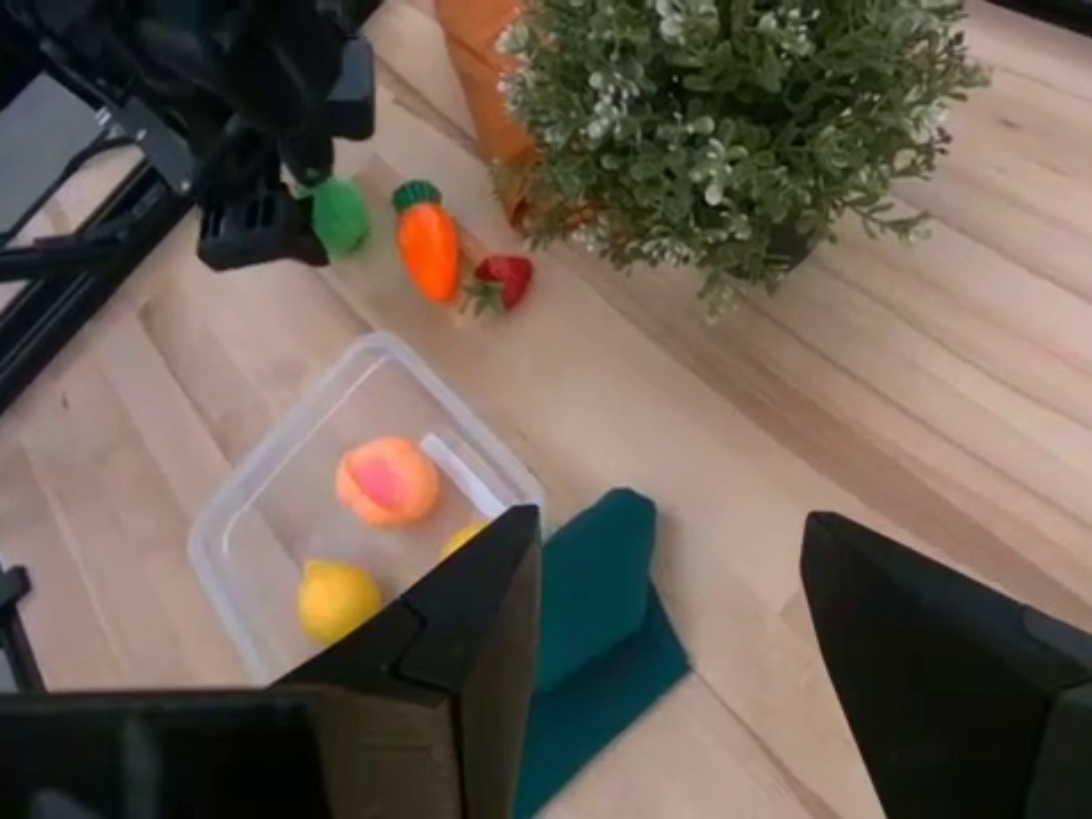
- Find the real distance, not the image one, between the strawberry at <503, 271> and the carrot at <428, 249>. Measure in inches. Answer in JSON.
- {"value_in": 2.2}
- Find the depth of the strawberry at <503, 271>. Measure in inches. Answer in JSON.
- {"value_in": 17.9}
- Does the carrot at <428, 249> have a width larger than 3 inches? Answer in JSON.
- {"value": false}
- I need to know which of the carrot at <428, 249> and the bushy green potted plant at <731, 117> is farther from the camera. Answer in JSON.
- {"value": "carrot"}
